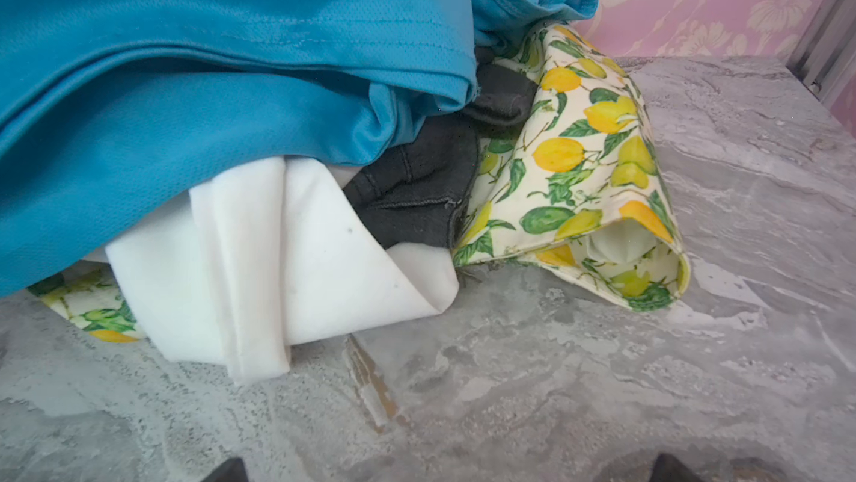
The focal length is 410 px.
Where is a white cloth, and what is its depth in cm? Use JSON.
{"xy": [256, 267], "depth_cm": 14.8}
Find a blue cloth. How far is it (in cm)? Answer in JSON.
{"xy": [107, 47], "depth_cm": 13.0}
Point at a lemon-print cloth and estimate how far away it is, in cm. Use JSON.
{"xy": [568, 209], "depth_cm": 18.2}
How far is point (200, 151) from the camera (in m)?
0.146
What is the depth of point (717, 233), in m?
0.236
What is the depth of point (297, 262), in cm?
16.1
